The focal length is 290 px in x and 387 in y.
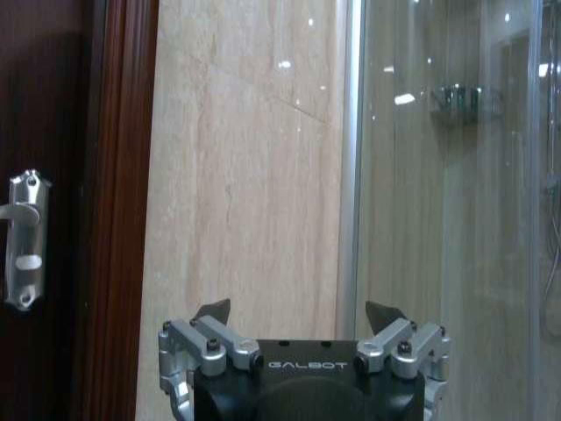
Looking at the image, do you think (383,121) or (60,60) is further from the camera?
(383,121)

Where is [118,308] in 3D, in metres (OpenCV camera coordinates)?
(-0.219, 0.093, 0.368)

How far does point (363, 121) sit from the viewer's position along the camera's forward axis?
754 millimetres

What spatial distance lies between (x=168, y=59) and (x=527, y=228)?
2.114 feet

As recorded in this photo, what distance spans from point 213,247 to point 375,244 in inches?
15.80

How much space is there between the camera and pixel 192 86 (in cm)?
46.2

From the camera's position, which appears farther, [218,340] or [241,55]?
[241,55]

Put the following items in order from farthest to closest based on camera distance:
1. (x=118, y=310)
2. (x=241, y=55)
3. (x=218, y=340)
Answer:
(x=241, y=55) > (x=118, y=310) > (x=218, y=340)

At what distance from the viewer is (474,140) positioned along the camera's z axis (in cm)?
57.8

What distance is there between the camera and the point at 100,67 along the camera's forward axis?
380 millimetres

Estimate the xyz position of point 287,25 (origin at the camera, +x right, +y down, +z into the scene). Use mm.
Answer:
(3, -306, 618)

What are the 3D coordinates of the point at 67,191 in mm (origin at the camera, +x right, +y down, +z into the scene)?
(-321, -24, 413)

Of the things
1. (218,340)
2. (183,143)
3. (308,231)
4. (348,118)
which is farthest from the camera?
(348,118)

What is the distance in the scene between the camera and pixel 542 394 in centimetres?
46.9

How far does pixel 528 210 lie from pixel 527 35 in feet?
0.797

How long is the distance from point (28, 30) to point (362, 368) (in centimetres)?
52.9

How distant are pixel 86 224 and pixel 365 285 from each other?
0.574 m

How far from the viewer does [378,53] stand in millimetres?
753

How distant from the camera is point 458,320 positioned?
0.562 meters

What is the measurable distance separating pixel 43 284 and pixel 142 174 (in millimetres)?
183

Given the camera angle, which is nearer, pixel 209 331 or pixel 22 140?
pixel 209 331

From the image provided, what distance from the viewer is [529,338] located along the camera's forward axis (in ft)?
1.597

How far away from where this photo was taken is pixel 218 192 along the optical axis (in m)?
0.491
